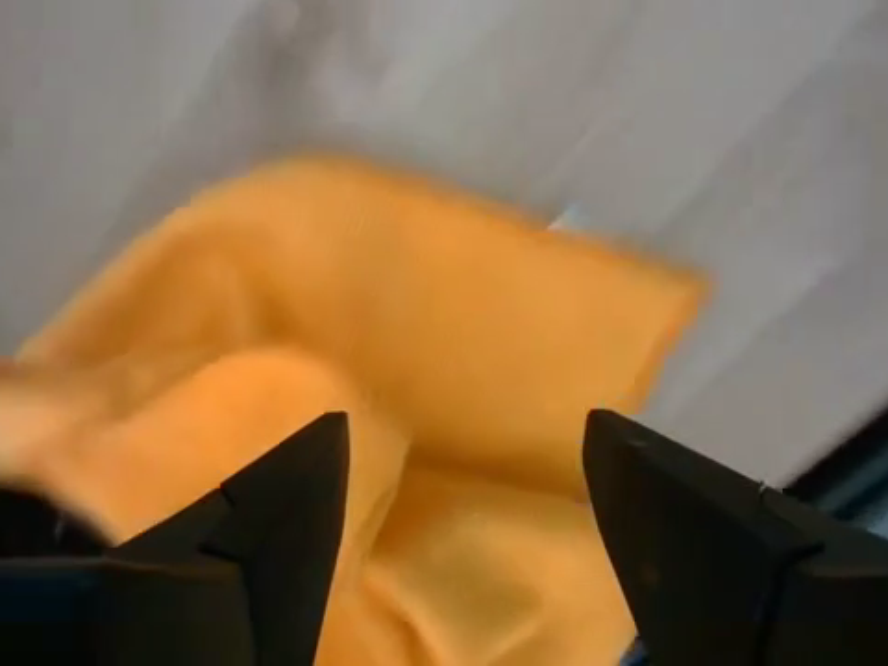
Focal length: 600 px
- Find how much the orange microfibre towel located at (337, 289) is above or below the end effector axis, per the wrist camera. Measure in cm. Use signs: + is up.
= 0.6
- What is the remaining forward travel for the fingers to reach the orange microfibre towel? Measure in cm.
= 8.6
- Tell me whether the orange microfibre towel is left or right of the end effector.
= left
